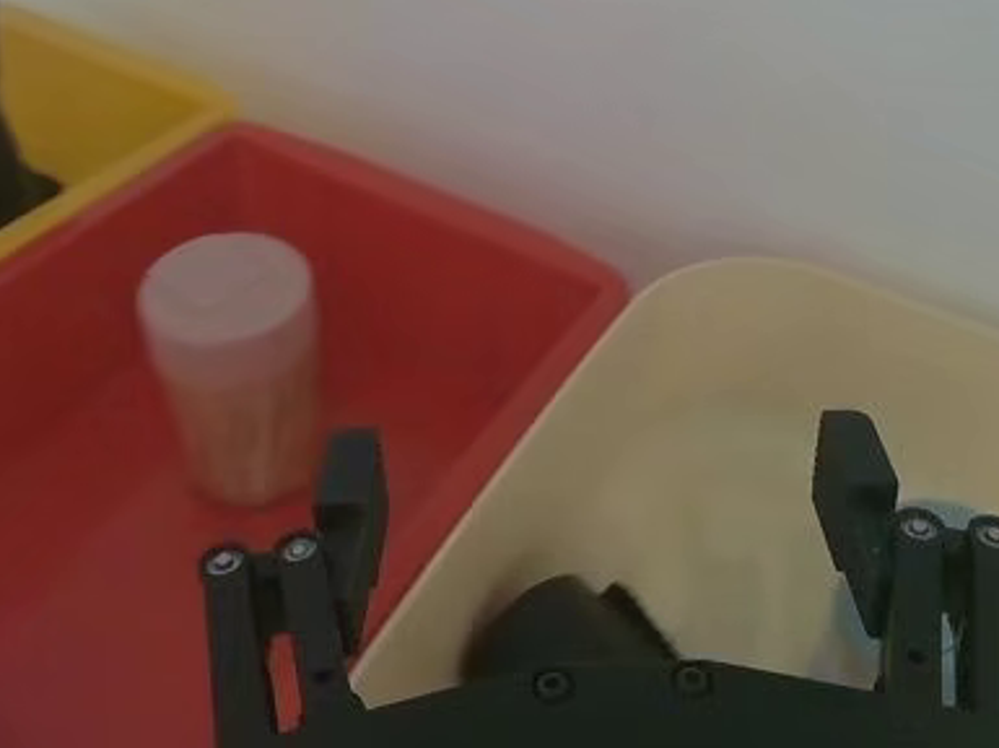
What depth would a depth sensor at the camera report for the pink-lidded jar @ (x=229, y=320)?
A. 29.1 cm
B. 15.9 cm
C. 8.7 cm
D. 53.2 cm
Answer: A. 29.1 cm
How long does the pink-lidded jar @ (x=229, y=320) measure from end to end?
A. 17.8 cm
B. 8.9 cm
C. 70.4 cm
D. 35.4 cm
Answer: B. 8.9 cm
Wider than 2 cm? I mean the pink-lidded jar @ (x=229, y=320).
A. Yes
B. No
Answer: A. Yes
